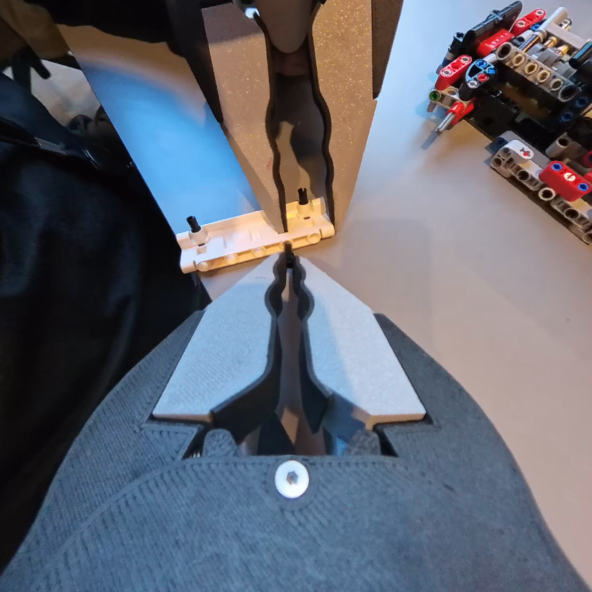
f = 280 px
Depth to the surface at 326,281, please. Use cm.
11.3
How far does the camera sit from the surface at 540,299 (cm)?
15.3
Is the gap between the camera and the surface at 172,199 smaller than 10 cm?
Nope
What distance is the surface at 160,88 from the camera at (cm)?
20.5
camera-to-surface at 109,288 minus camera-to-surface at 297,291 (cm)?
5.1
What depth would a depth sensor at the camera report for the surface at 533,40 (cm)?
16.1
